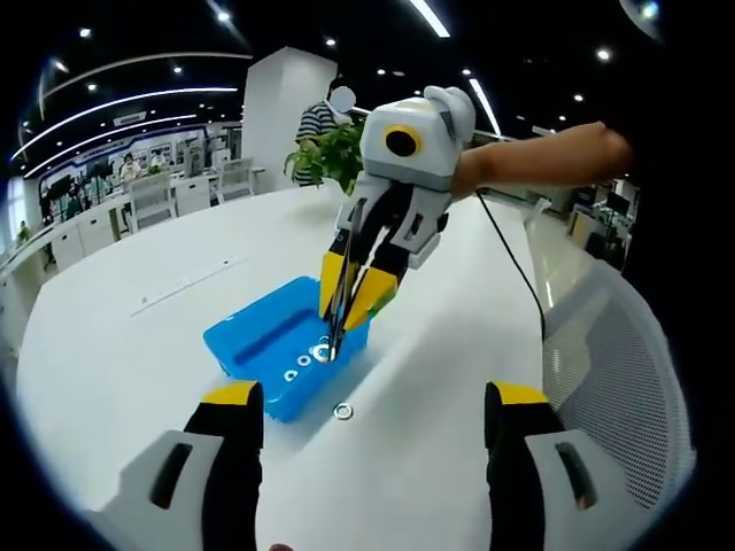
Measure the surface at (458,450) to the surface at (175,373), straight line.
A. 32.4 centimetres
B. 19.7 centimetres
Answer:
A
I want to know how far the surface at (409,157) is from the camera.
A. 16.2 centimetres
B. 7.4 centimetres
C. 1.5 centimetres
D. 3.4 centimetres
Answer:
A
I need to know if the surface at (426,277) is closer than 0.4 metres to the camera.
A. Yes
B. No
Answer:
B
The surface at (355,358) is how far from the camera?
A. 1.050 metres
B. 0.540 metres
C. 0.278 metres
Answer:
C
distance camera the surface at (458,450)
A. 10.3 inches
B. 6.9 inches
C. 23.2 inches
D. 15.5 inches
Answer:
B
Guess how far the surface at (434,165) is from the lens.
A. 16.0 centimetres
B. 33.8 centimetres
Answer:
A
